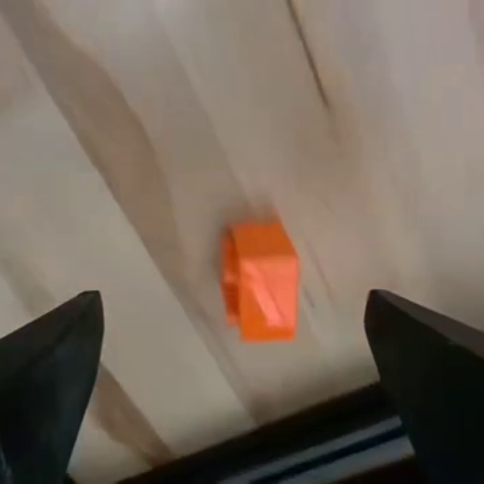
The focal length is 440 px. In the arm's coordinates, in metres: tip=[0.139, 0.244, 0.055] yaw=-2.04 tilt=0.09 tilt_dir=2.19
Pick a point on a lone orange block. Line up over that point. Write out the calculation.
Lone orange block: pixel (260, 278)
Where the gripper would land: (239, 230)
Error right in the image ≈ 0.007 m
Error up in the image ≈ -0.010 m
Image right, in the arm's axes = (cos(yaw), sin(yaw)) = (cos(-2.04), sin(-2.04)) = (-0.452, -0.892)
Image up, in the arm's axes = (-sin(yaw), cos(yaw)) = (0.892, -0.452)
Move = error right × image right + error up × image up = 0.007 × (-0.452, -0.892) + (-0.010) × (0.892, -0.452) = (-0.012, -0.002) m
Goal = tip + move = (0.139, 0.244) + (-0.012, -0.002) = (0.127, 0.242) m
Length of the move = √((-0.012)² + (-0.002)²) = 0.012 m
Lined up before the move (within 0.02 m)? 0.012 < 0.02, so yes
